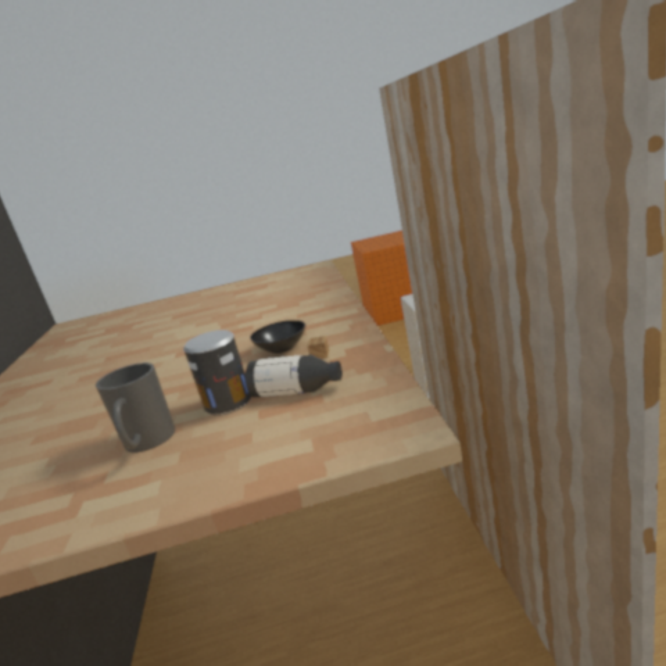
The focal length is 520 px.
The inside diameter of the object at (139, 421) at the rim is 69 millimetres.
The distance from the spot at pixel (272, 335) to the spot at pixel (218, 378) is 263 millimetres.
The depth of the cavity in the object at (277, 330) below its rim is 28 millimetres.
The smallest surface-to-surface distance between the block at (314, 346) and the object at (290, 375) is 77 millimetres.
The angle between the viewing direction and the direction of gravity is 69°.
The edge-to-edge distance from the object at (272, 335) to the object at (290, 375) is 96 millimetres.
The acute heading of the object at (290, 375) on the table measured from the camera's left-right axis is 13°.
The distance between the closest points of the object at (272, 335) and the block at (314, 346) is 29 millimetres.
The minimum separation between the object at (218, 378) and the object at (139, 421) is 44 millimetres.
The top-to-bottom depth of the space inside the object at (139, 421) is 99 millimetres.
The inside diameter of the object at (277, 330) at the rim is 101 millimetres.
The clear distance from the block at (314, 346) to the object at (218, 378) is 123 millimetres.
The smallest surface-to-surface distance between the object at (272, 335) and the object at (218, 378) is 108 millimetres.
